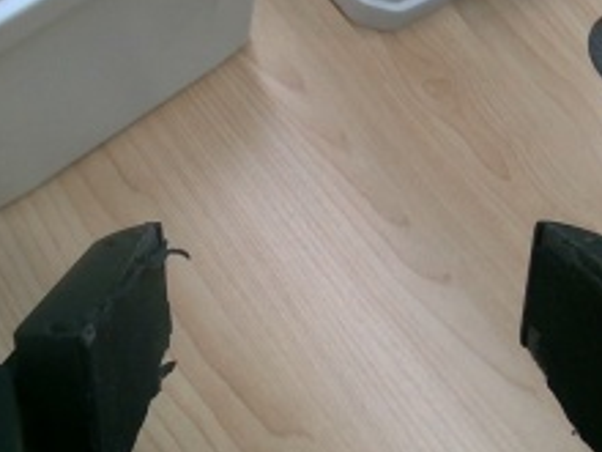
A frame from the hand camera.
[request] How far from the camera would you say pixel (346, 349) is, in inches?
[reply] 10.6
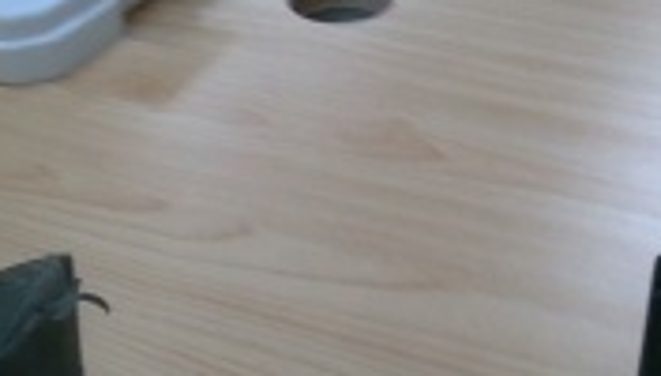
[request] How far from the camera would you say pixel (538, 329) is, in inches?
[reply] 9.1
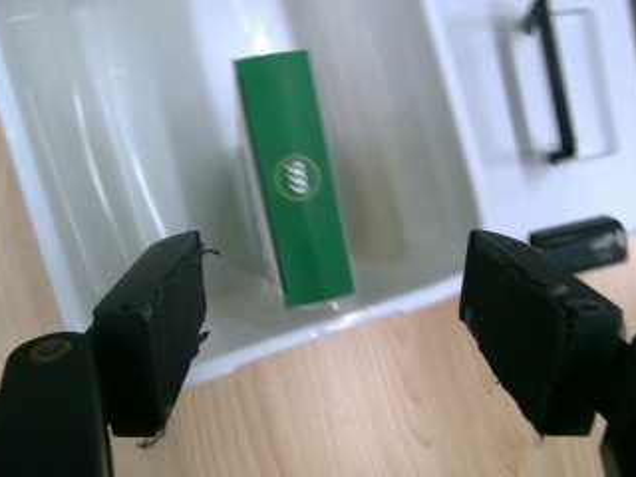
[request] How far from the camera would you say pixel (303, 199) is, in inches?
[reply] 5.8
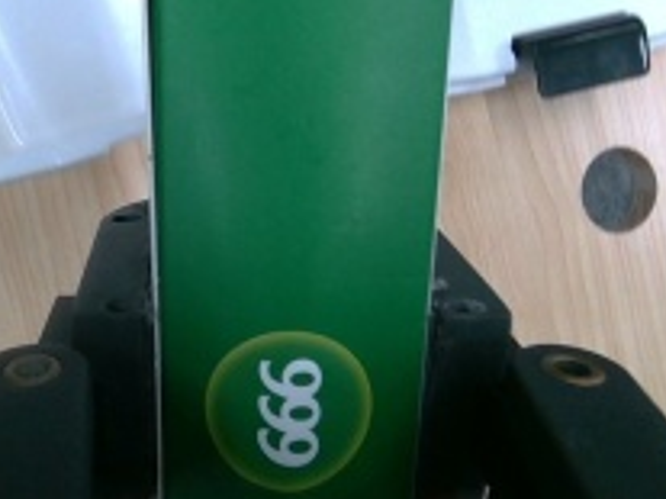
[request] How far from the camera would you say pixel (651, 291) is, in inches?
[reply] 17.6
